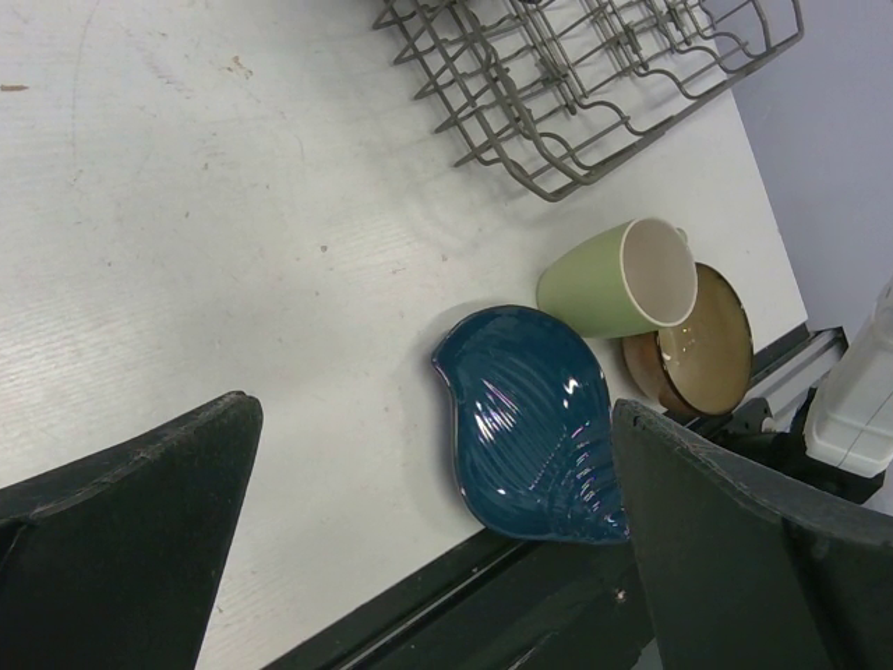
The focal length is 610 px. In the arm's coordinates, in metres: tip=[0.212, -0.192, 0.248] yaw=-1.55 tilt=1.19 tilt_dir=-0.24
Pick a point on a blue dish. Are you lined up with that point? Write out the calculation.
Blue dish: pixel (526, 420)
Where the gripper would land, going straight down: (215, 449)
Offset right in the picture ≈ 0.204 m
Offset up in the picture ≈ 0.027 m
Picture right, in the arm's axes = (cos(yaw), sin(yaw)) = (cos(-1.55), sin(-1.55)) = (0.021, -1.000)
Picture up, in the arm's axes = (-sin(yaw), cos(yaw)) = (1.000, 0.021)
Move = offset right × picture right + offset up × picture up = 0.204 × (0.021, -1.000) + 0.027 × (1.000, 0.021) = (0.031, -0.203) m
New position = tip + move = (0.212, -0.192) + (0.031, -0.203) = (0.243, -0.395) m
Length of the move = √(0.031² + (-0.203)²) = 0.205 m
Lined up (within 0.02 m)? 0.205 ≥ 0.02, so no
